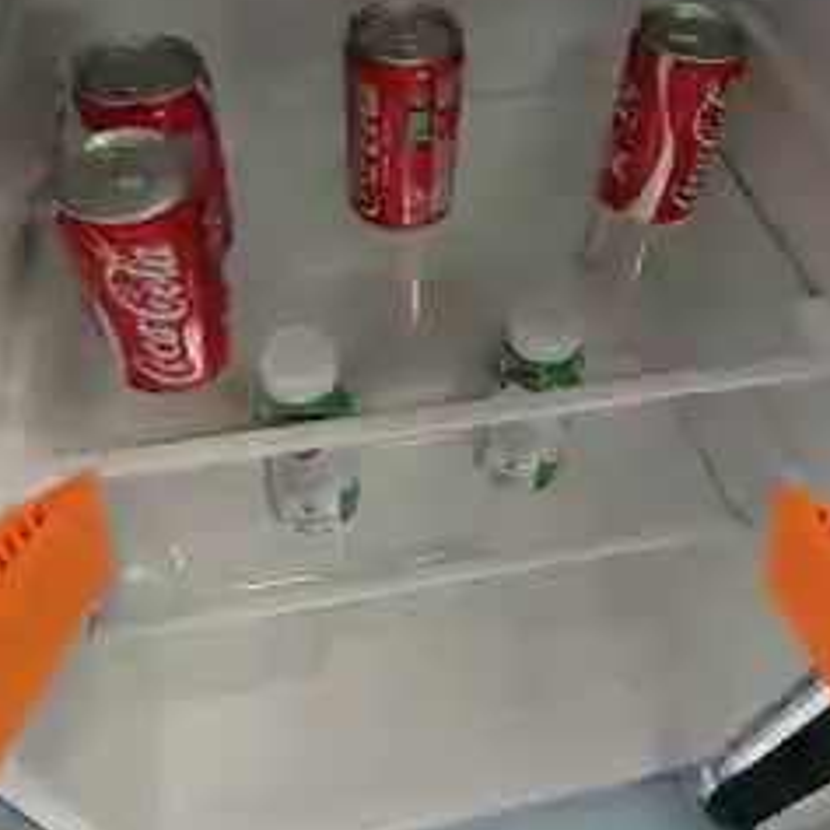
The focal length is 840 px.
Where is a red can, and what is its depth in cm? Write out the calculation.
Location: (404, 50)
Opposite edges: (404, 8), (404, 225)
Span in the image = 225 − 8 = 217 px
Real span ≈ 10.5 cm
Depth = focal length × real span ÷ span in the image = 840 × 10.5 ÷ 217 = 40.6 cm
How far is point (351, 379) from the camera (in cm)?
58.5
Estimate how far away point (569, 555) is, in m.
0.514
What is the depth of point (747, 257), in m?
0.471
